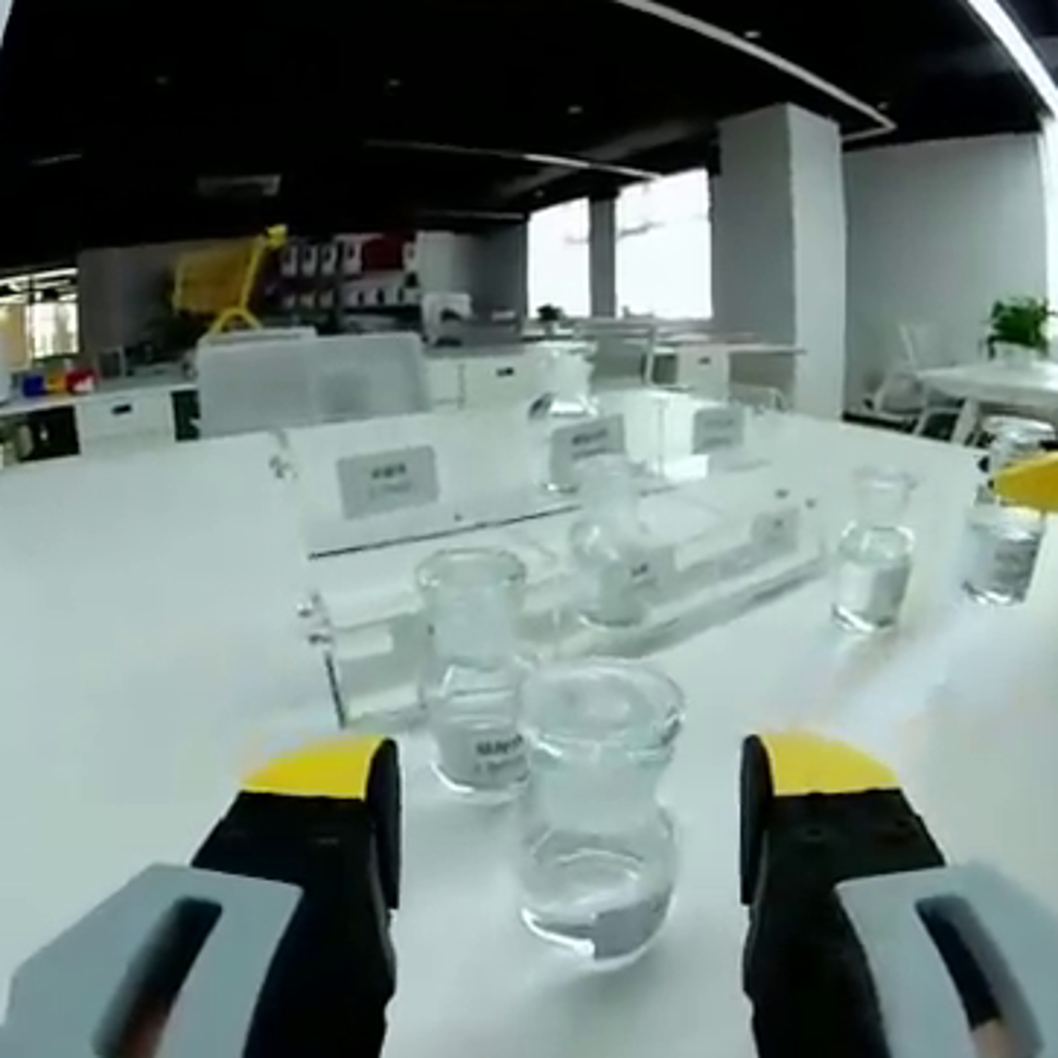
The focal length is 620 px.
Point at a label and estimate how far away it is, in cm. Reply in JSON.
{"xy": [383, 482], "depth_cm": 29.1}
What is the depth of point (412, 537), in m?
0.30
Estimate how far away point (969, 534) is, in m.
0.27
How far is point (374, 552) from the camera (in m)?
0.29
